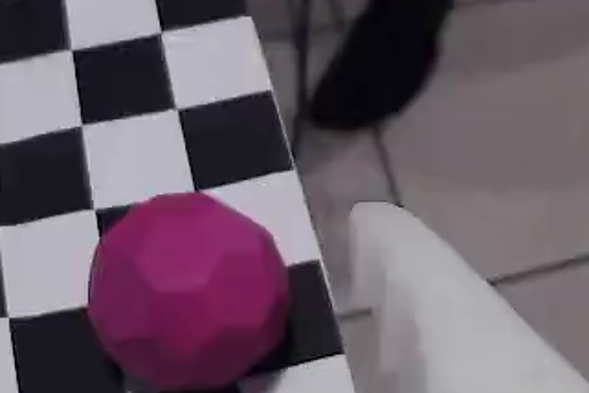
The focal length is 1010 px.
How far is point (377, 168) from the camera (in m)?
0.909
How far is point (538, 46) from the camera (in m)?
0.998
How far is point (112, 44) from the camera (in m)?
0.220
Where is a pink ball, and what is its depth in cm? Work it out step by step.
Pixel: (189, 287)
Endpoints: (90, 291), (288, 291)
Span in the image = 288 - 90 = 198 px
Real span ≈ 3.2 cm
Distance = focal length · real span / span in the image = 1010 · 3.2 / 198 = 16.3 cm
